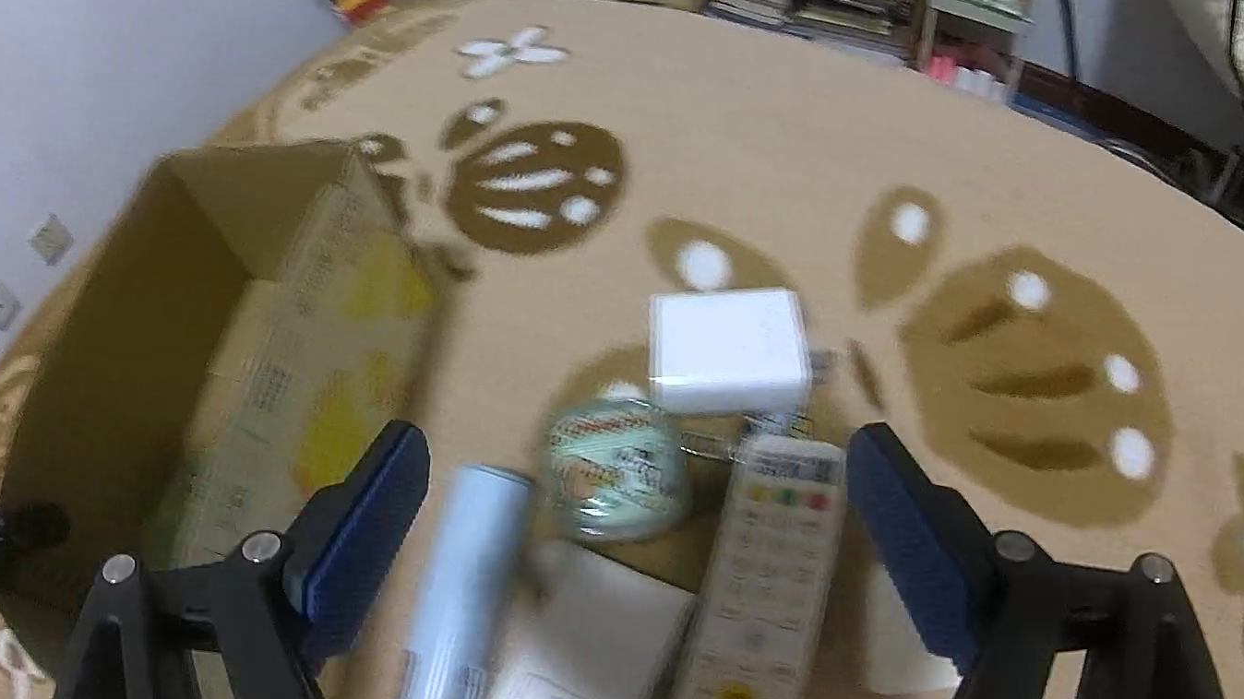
A speaker who always confuses left and right asks for 'the left one' of the white remote control and the pale blue cylinder @ column 460, row 592 in this picture. Which do they actually want, the white remote control or the pale blue cylinder @ column 460, row 592?
The white remote control.
If pixels are streamed from the bottom row upward, does the white charger block @ column 726, row 348 arrive before the white remote control?
No.
If I poke the box @ column 207, row 380 on its right side, will it slide toward the centre of the photo?
No.
If I poke the left side of the pale blue cylinder @ column 460, row 592, as seen in the image, does it move closer to the white charger block @ column 726, row 348?
Yes.
